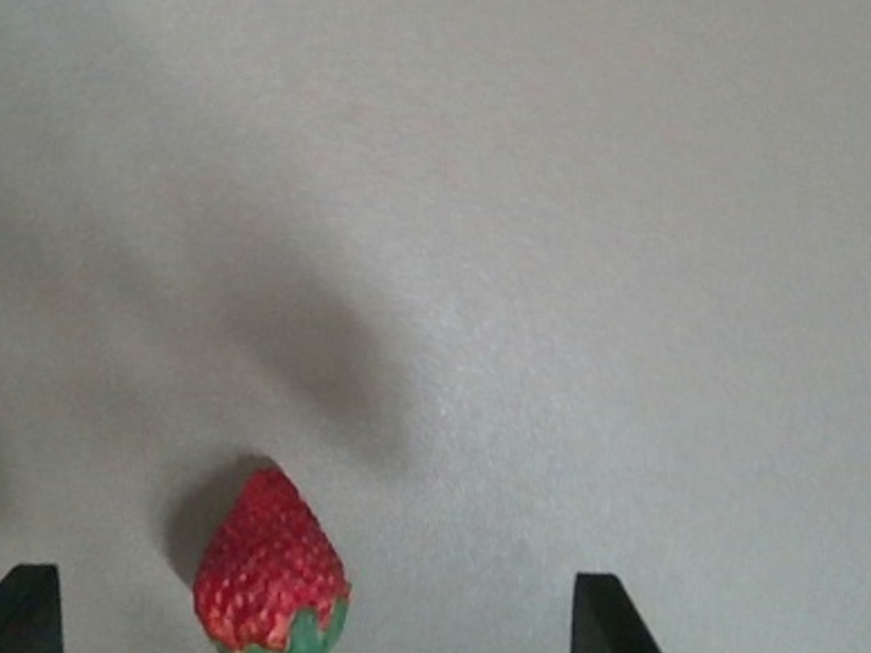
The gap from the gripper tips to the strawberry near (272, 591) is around 0.4 in.
